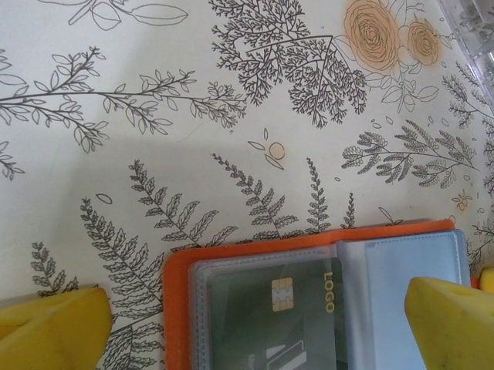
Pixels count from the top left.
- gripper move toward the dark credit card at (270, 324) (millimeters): 6 right / 22 down / 7 forward
